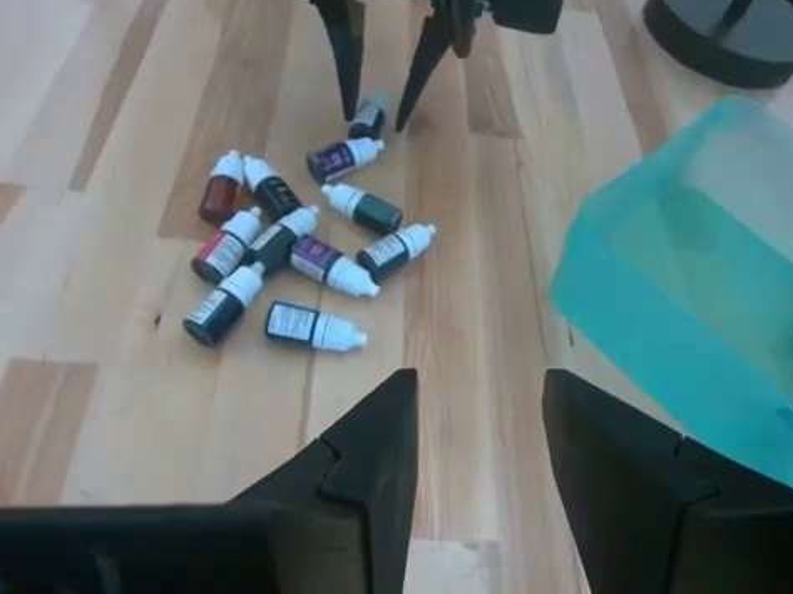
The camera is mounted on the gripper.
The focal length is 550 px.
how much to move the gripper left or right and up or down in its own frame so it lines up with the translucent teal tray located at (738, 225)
Right 8.0 in; down 1.2 in
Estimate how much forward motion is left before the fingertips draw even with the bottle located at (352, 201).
8.1 in
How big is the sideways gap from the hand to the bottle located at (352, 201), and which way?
Left 2.1 in
